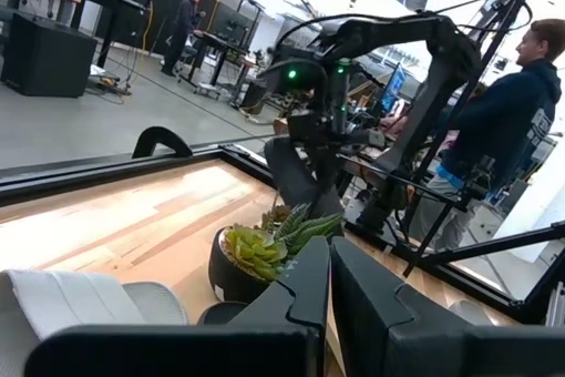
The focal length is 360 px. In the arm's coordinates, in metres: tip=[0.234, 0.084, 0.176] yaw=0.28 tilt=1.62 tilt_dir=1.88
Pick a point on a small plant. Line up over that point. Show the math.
Small plant: at (262, 250)
Spot straight below the gripper: below the picture
Gap right in the picture ≈ -0.002 m
Gap up in the picture ≈ 0.227 m
Picture right, in the arm's axes = (cos(yaw), sin(yaw)) = (cos(0.28), sin(0.28)) = (0.961, 0.276)
Picture up, in the arm's axes = (-sin(yaw), cos(yaw)) = (-0.276, 0.961)
Move = gap right × picture right + gap up × picture up = -0.002 × (0.961, 0.276) + 0.227 × (-0.276, 0.961) = (-0.065, 0.218) m
Target = tip + move = (0.234, 0.084) + (-0.065, 0.218) = (0.169, 0.302) m
Distance to move = √((-0.065)² + 0.218²) = 0.227 m
Lined up before moving (within 0.02 m)? 0.227 ≥ 0.02, so no
